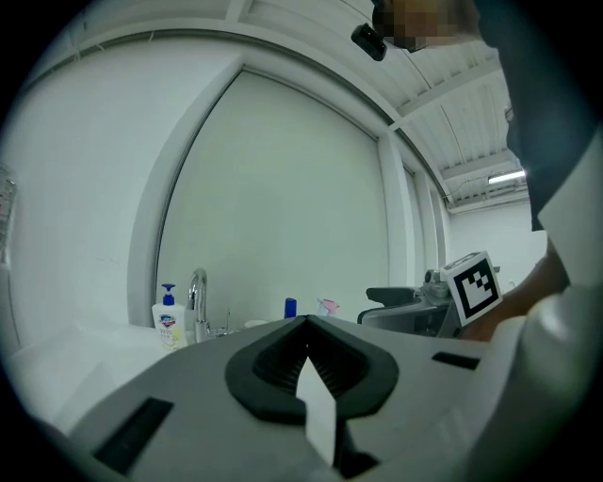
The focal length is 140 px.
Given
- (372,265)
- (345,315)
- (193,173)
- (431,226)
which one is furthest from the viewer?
(431,226)

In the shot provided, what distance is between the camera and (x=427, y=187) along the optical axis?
158.2 cm

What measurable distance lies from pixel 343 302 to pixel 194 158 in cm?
110.7

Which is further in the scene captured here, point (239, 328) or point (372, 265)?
point (372, 265)

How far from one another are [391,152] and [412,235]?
2.858 ft

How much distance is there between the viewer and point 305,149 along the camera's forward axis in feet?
2.667

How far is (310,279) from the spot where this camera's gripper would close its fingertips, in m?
0.629

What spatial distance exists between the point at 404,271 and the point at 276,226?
1060 millimetres

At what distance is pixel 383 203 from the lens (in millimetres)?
1184

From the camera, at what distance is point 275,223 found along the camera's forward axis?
66.7 centimetres

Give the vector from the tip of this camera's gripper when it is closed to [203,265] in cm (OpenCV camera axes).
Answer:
(-40.5, 3.9, 38.5)

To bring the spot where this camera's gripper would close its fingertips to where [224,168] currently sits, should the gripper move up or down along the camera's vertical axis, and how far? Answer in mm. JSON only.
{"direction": "up", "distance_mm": 399}

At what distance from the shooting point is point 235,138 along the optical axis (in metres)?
0.604

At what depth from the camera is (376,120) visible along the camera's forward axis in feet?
3.597

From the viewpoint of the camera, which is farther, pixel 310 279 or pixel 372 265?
pixel 372 265

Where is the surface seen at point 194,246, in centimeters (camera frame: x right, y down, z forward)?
(-43.1, 1.8, 48.7)

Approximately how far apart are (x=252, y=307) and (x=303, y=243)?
39.0 centimetres

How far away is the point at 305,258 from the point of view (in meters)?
0.723

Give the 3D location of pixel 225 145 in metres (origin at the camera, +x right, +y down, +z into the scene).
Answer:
(-0.384, -0.482, 0.578)

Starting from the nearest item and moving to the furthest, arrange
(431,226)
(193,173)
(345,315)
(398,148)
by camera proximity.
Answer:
1. (193,173)
2. (345,315)
3. (398,148)
4. (431,226)

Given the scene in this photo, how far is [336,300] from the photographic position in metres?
0.791

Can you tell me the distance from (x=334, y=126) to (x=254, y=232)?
1134 mm

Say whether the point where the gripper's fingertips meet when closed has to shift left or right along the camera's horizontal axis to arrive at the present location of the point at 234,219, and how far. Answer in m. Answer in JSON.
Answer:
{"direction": "left", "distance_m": 0.305}

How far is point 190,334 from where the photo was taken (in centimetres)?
28.1

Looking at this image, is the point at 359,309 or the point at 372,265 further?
the point at 372,265

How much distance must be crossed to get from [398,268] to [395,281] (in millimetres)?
114

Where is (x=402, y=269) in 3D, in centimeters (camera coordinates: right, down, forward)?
(81.9, 23.0, 101.7)
